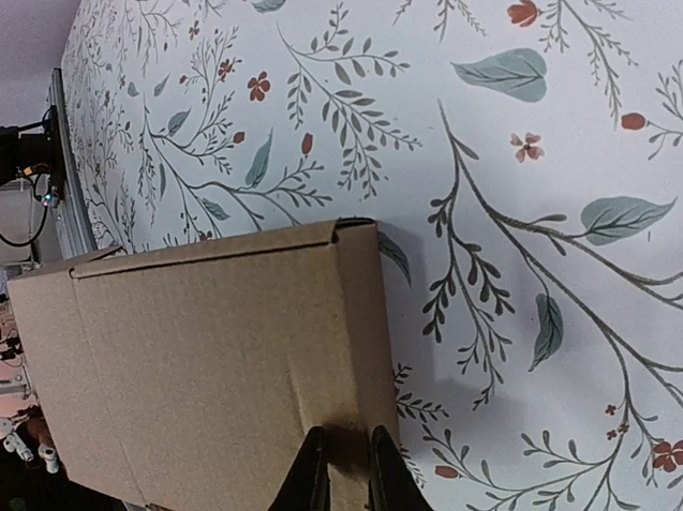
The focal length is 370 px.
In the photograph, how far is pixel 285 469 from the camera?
3.85 inches

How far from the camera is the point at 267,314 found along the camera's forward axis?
9.2 cm

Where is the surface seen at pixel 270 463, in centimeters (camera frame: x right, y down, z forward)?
(-2.2, 6.4, 9.9)

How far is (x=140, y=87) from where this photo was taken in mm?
254

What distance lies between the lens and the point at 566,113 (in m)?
0.096

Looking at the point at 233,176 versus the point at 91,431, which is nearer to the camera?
the point at 91,431

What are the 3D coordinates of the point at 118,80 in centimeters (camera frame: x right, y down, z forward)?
(-21.9, -17.1, 28.5)

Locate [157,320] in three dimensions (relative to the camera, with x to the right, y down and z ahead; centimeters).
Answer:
(-5.7, 2.0, 10.2)

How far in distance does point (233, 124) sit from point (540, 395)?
19.3 centimetres

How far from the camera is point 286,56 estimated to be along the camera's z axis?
6.25 inches

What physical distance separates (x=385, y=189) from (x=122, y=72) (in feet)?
1.006

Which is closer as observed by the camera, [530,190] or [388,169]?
[530,190]

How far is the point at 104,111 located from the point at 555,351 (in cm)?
42.4

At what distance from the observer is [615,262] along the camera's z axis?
9.3 centimetres

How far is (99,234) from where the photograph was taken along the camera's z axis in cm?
33.9

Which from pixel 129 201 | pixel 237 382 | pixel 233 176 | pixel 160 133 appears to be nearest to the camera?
pixel 237 382

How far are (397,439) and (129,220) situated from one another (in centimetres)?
27.4

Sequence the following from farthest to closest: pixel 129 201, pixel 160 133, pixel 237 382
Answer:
pixel 129 201, pixel 160 133, pixel 237 382

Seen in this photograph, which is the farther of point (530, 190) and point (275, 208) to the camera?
point (275, 208)

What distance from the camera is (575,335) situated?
0.103 meters

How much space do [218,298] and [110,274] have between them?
1.74 inches

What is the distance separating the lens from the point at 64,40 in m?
0.481

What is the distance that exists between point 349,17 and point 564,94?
96 mm
